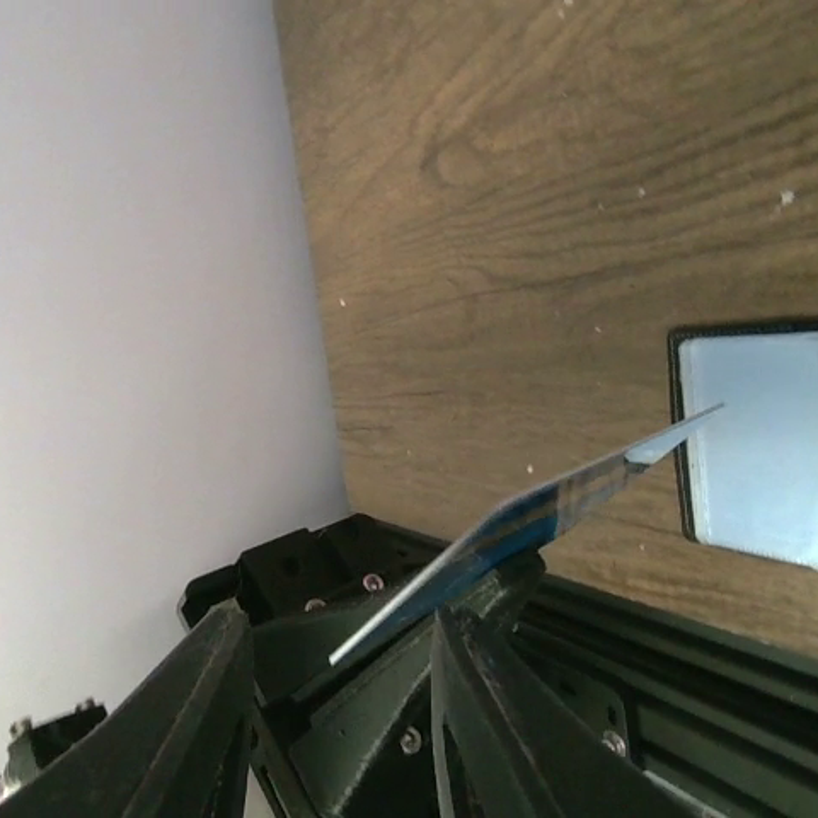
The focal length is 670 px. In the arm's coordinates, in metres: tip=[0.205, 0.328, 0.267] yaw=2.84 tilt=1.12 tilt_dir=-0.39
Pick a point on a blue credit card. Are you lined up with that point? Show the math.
Blue credit card: at (534, 518)
Where the gripper would land if lowered straight down: right of the picture
Gap right in the picture: about -0.026 m
Gap up in the picture: about -0.007 m
Picture right, in the arm's axes = (cos(yaw), sin(yaw)) = (cos(2.84), sin(2.84)) = (-0.955, 0.297)
Picture up, in the arm's axes = (-sin(yaw), cos(yaw)) = (-0.297, -0.955)
Move = gap right * picture right + gap up * picture up = -0.026 * (-0.955, 0.297) + (-0.007) * (-0.297, -0.955) = (0.027, -0.001) m
New position = tip + move = (0.205, 0.328) + (0.027, -0.001) = (0.232, 0.327) m
Distance to move = sqrt(0.027^2 + (-0.001)^2) = 0.027 m
Lined up (within 0.02 m)? 0.027 >= 0.02, so no
